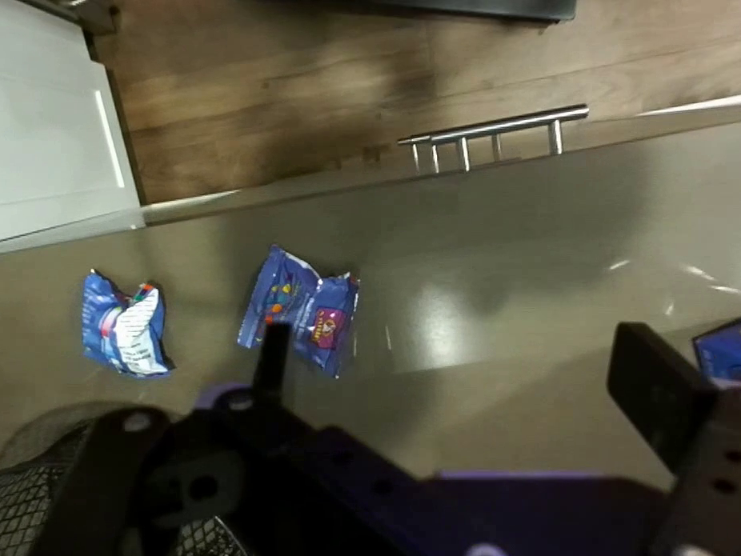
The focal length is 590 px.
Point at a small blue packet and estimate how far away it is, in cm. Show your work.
Location: (123, 321)
Edges: (82, 324), (163, 324)
Apparent size = 163 - 82 = 81 px
Actual size ~ 5.0 cm
Depth = focal length * actual size / apparent size = 590 * 5.0 / 81 = 36.4 cm
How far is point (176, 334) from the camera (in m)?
0.40
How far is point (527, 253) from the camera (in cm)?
37.0
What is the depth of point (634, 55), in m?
1.16
